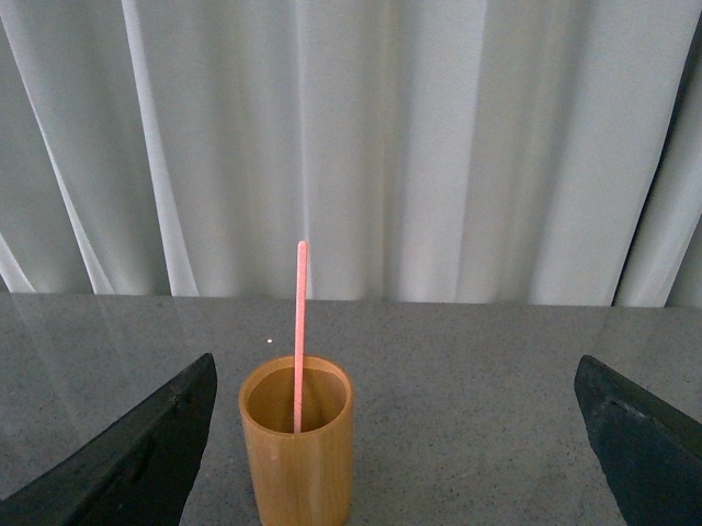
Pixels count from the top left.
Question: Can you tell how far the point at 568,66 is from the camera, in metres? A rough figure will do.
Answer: 0.49 metres

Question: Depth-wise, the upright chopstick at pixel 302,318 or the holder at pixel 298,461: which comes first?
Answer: The holder

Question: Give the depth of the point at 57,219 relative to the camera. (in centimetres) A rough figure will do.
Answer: 62 centimetres

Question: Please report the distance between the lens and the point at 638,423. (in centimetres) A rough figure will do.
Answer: 8 centimetres

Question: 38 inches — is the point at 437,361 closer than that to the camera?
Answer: Yes

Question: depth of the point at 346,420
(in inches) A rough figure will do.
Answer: 12 inches

